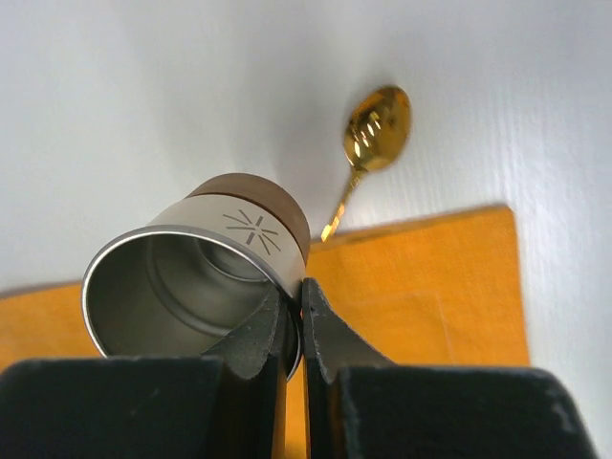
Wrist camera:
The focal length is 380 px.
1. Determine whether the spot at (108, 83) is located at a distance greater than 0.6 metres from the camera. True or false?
False
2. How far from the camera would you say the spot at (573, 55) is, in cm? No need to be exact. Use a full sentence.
The camera sees the spot at (573, 55) at a depth of 18 centimetres.
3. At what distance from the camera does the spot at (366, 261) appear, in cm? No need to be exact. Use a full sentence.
In camera coordinates, the spot at (366, 261) has a depth of 24 centimetres.
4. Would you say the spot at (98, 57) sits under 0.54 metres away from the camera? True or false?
True
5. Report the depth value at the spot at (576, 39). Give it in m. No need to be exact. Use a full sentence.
The camera sees the spot at (576, 39) at a depth of 0.17 metres.
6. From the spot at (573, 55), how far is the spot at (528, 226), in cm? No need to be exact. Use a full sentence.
distance from the spot at (573, 55) to the spot at (528, 226) is roughly 9 centimetres
